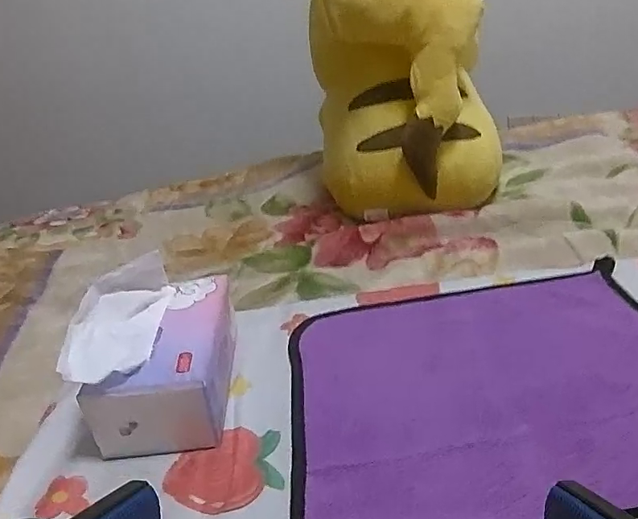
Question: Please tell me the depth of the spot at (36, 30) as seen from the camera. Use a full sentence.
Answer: In camera coordinates, the spot at (36, 30) has a depth of 152.9 centimeters.

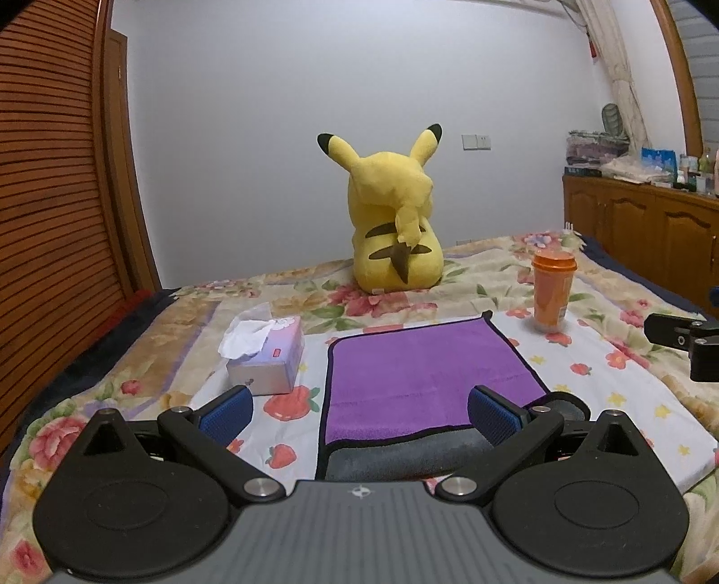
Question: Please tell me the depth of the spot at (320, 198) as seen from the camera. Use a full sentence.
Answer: In camera coordinates, the spot at (320, 198) has a depth of 170.4 centimeters.

